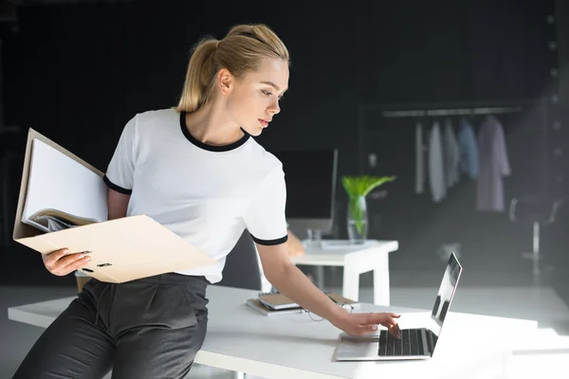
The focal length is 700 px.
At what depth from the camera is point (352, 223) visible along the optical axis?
3.42 metres

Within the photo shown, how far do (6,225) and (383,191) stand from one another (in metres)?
4.23

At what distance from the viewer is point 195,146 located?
5.71 ft

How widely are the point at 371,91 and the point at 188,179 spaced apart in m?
6.05

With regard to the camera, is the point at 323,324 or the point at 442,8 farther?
the point at 442,8

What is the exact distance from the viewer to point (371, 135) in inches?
301

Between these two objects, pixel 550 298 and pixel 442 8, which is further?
pixel 442 8

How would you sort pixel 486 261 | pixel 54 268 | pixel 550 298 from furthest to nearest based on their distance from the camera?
pixel 486 261 → pixel 550 298 → pixel 54 268

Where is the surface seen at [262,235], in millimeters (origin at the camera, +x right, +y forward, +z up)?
(-55, 1744, -114)

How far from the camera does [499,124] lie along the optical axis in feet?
24.1

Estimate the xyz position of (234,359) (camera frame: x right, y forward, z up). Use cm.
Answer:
(-10, 148, -36)

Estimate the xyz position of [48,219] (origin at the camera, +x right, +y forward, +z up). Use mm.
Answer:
(-503, 1499, -64)

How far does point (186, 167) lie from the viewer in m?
1.72

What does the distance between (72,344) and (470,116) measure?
22.1 feet

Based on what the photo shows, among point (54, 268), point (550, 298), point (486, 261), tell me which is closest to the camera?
point (54, 268)

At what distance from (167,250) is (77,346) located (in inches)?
11.6

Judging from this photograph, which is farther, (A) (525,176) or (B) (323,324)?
(A) (525,176)

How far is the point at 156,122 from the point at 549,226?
6331 mm

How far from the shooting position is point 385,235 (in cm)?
761

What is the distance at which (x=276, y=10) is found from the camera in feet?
24.7

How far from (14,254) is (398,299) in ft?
15.0

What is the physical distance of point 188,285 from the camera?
1646 millimetres

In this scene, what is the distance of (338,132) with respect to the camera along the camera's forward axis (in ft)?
24.6
